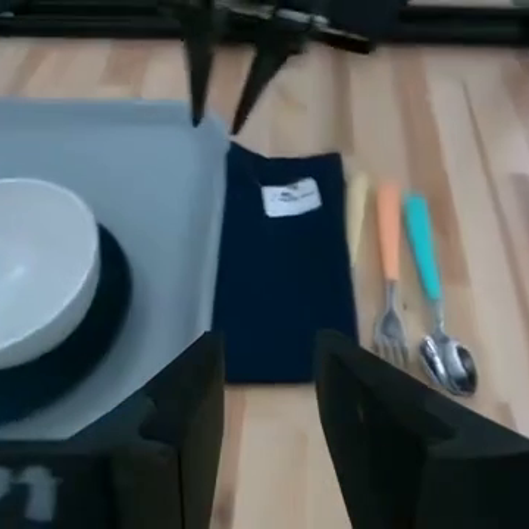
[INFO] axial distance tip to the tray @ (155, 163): 0.399m
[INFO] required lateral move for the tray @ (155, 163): Left
